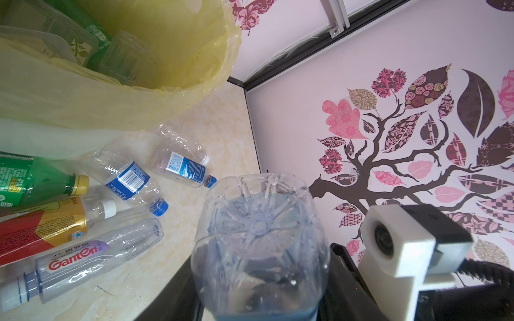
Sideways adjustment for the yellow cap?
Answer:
left: 10.7 in
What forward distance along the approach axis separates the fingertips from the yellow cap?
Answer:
approx. 6.6 in
